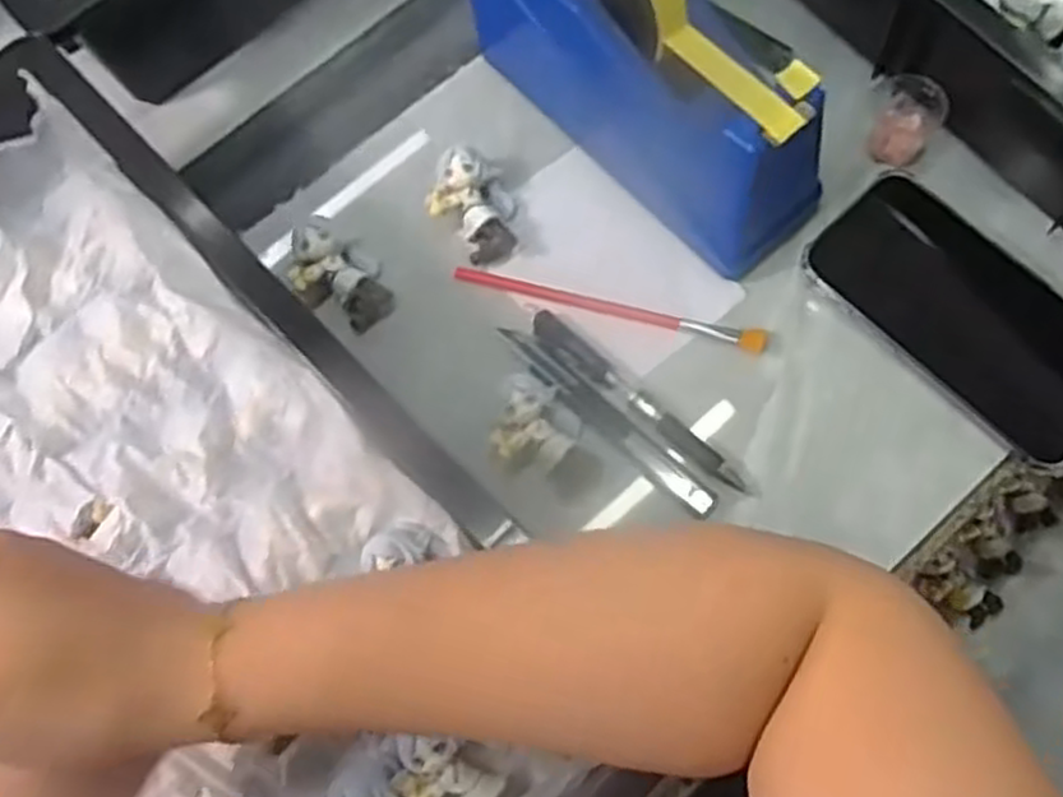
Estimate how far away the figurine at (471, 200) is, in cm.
48.3
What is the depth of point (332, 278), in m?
0.460
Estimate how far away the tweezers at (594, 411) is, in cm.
45.3
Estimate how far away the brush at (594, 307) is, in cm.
47.7
